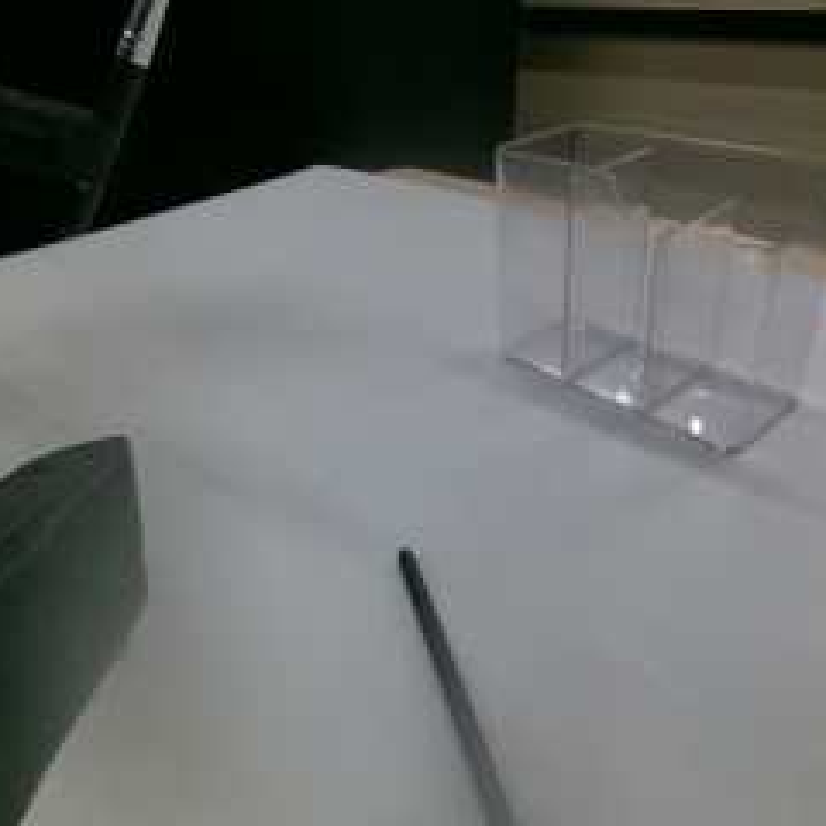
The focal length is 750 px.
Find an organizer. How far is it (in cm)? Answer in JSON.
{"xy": [665, 232], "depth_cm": 26.8}
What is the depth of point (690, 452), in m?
0.294
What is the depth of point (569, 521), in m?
0.265
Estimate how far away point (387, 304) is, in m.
0.428
